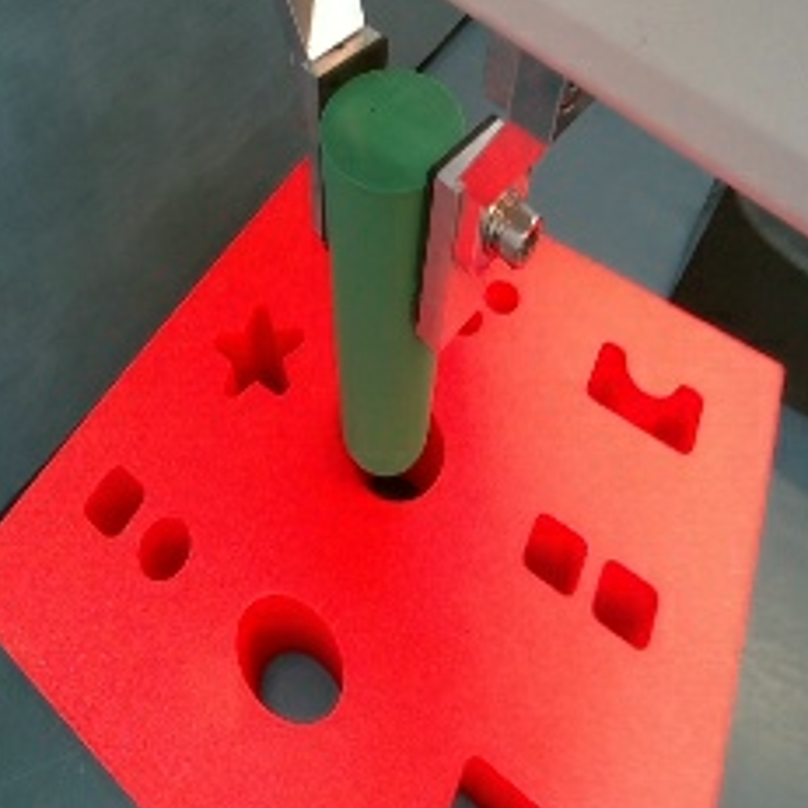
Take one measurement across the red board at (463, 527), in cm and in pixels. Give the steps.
True span ≈ 25.3 cm
Edges: (53, 462), (754, 573)
Span in pixels = √((754 − 53)² + (573 − 462)²) = 710 px
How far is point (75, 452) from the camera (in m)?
0.21
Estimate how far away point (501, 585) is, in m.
0.18
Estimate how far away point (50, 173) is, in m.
0.26
